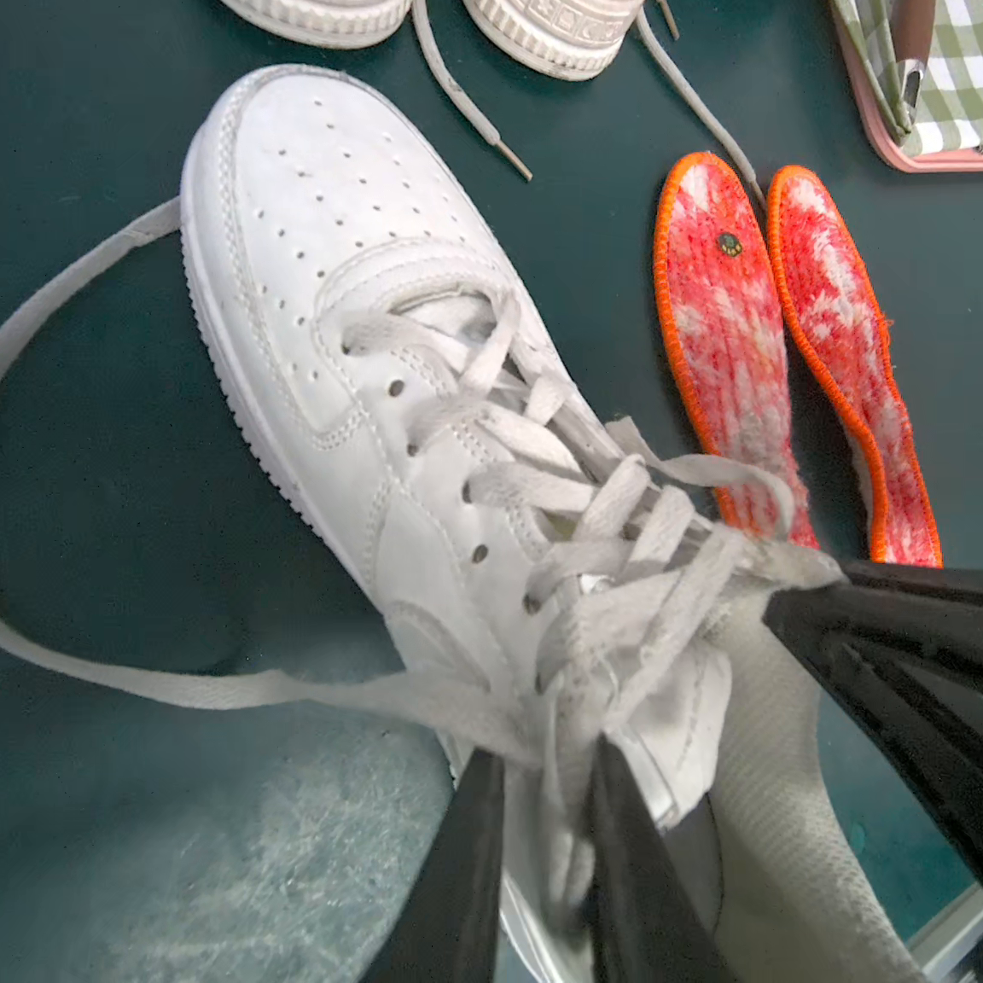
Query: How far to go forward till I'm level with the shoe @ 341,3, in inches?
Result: 6.3 in
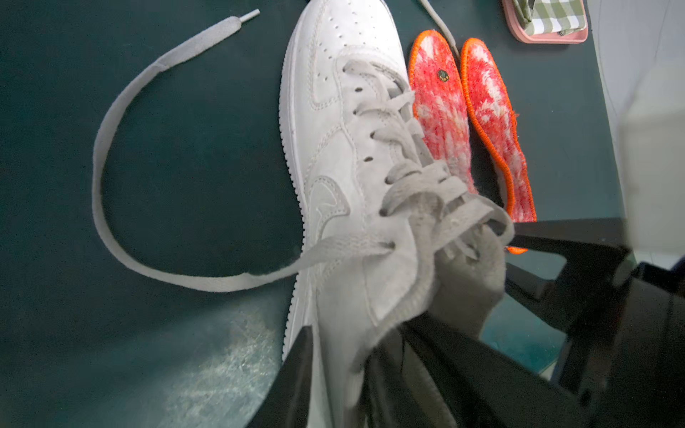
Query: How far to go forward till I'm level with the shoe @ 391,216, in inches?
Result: 0.8 in
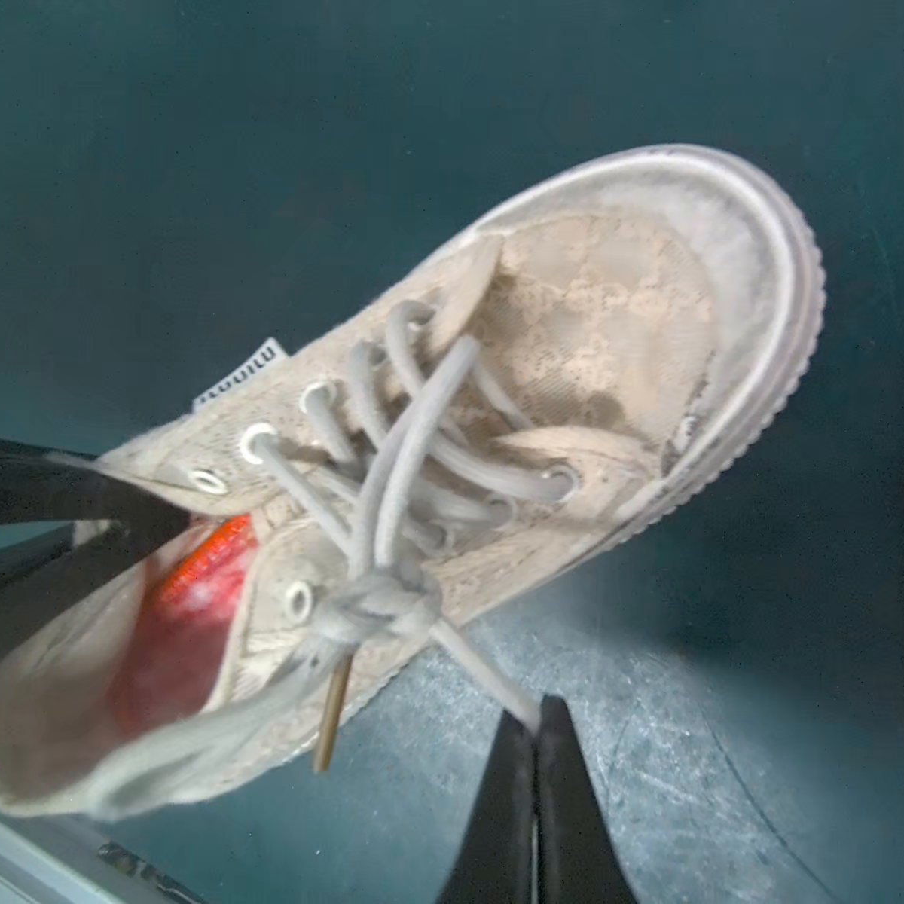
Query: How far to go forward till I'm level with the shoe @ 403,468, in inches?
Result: 1.2 in
